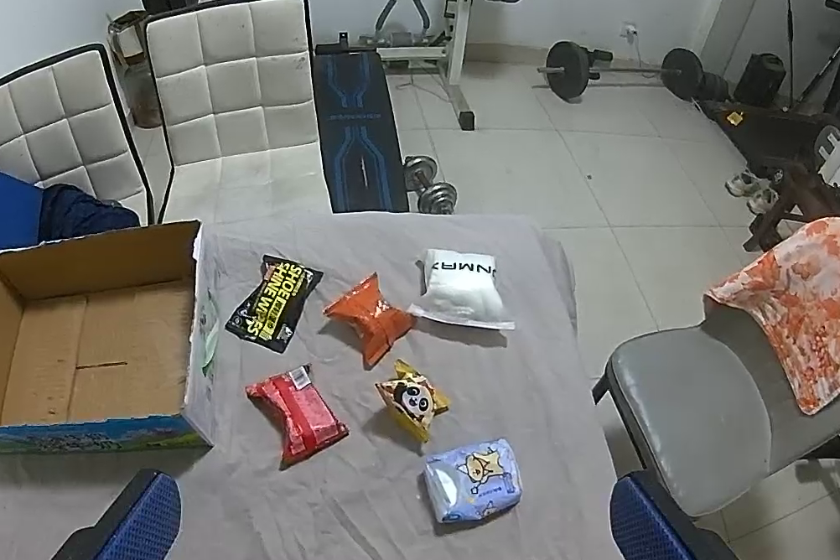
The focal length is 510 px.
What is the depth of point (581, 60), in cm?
200.8
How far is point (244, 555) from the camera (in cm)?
47.8
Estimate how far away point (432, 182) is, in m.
1.736
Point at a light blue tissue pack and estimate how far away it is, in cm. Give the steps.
Position in the image: (473, 481)
Opposite edges: (427, 496), (518, 473)
Apparent size = √((518 − 427)² + (496 − 473)²) = 94 px
Physical size ≈ 9.9 cm
Distance = focal length × physical size ÷ apparent size = 510 × 9.9 ÷ 94 = 53.7 cm
